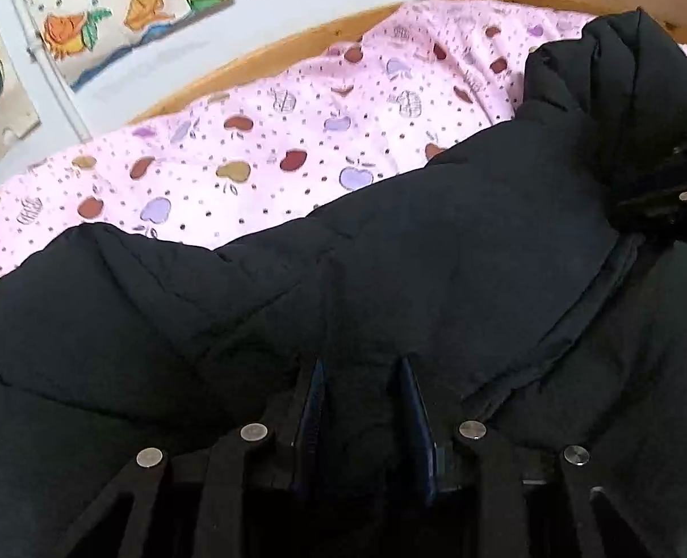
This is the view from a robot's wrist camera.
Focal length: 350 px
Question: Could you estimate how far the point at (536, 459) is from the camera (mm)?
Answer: 63 mm

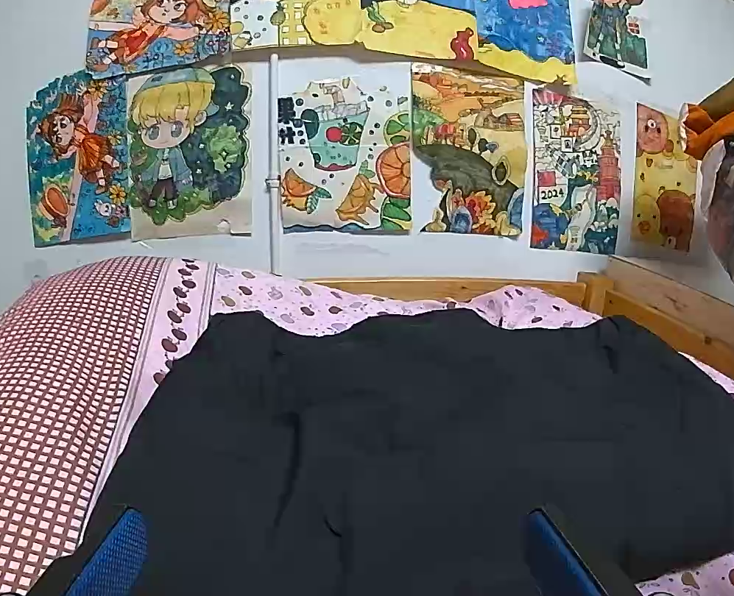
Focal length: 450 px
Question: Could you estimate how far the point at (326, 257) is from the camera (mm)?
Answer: 926 mm

